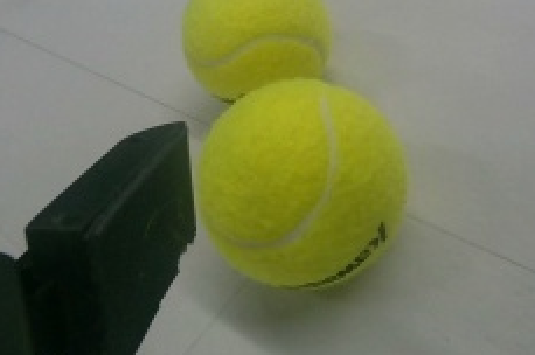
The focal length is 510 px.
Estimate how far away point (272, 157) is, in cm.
13.9
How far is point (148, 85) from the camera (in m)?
0.28
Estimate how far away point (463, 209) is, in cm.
18.8
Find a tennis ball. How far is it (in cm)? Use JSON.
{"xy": [302, 171], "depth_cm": 13.8}
